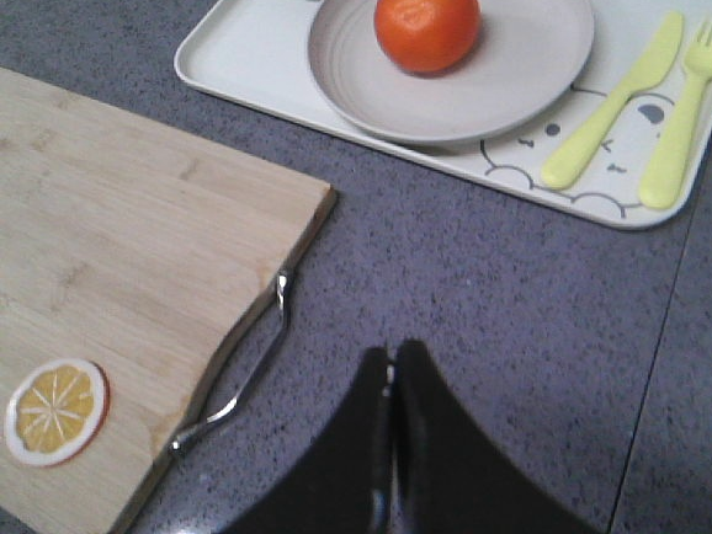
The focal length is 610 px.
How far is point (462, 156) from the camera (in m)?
0.394
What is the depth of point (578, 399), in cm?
31.1
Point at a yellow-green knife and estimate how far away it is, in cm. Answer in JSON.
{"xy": [568, 161], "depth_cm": 37.3}
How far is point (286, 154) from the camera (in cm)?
42.0
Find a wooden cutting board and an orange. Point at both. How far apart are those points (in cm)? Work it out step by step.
Wooden cutting board: at (149, 235), depth ≈ 38.3 cm
Orange: at (428, 16), depth ≈ 38.6 cm
Offset across the image ≈ 22.4 cm
Depth offset = 38.6 - 38.3 = 0.3 cm
Straight-line distance = sqrt(offset across the image^2 + depth offset^2) = sqrt(22.4^2 + 0.3^2) = 22.4 cm
